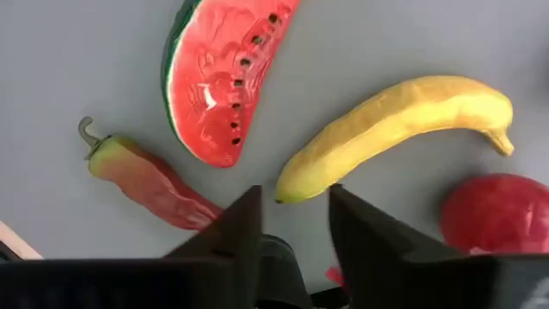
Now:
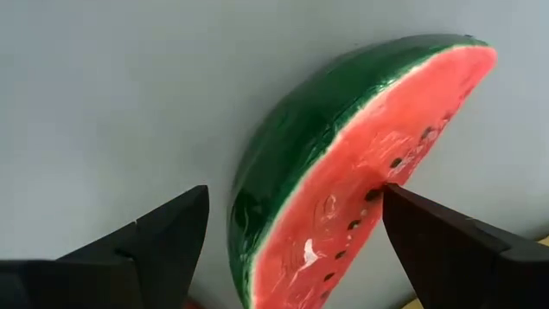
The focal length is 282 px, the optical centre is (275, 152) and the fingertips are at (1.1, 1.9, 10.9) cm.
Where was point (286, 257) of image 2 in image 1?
[191, 94]
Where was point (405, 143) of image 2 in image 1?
[258, 22]
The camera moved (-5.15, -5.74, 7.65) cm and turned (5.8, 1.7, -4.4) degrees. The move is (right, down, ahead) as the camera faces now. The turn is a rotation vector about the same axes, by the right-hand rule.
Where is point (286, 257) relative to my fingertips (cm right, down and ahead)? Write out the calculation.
Same point in image 1: (191, 94)
Lens distortion: small
Corrected for the turn = (191, 94) rotated by (-5.8, -1.7, 4.4) degrees = (187, 116)
Parallax in y = 116 - 257 = -141 px
Pixels from centre = 116 - 152 = -36 px
Depth = (focal length × move down - pixels from centre × move ahead) / parallax = (282 × (-5.74) - (-36) × 7.65) / (-141) = (-1618.68 - (-275.4)) / (-141) = -1343.28 / (-141) = 9.5 cm
Right of the camera = (x - centre x) × depth / focal length = (286 - 275) × 9.5 / 282 = 0.4 cm
Down from the camera = (y - centre y) × depth / focal length = (257 - 152) × 9.5 / 282 = 3.5 cm
From the fingertips = (right, down, depth) - fingertips = (0.4, 3.5, 9.5) - (1.1, 1.9, 10.9) = (-0.7, 1.6, -1.4) cm
Between the fingers? maybe
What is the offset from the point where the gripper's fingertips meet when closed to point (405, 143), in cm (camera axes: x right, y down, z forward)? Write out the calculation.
Same point in image 1: (258, 22)
Lens distortion: small
Corrected for the turn = (258, 22) rotated by (-5.8, -1.7, 4.4) degrees = (259, 54)
Parallax in x = 259 - 405 = -146 px
Pixels from centre = 259 - 275 = -16 px
Depth = (focal length × move right - pixels from centre × move ahead) / parallax = (282 × (-5.15) - (-16) × 7.65) / (-146) = (-1452.3 - (-122.4)) / (-146) = -1329.9 / (-146) = 9.1 cm
Right of the camera = (x - centre x) × depth / focal length = (405 - 275) × 9.1 / 282 = 4.2 cm
Down from the camera = (y - centre y) × depth / focal length = (143 - 152) × 9.1 / 282 = -0.3 cm
From the fingertips = (right, down, depth) - fingertips = (4.2, -0.3, 9.1) - (1.1, 1.9, 10.9) = (3.1, -2.2, -1.8) cm
Between the fingers? no
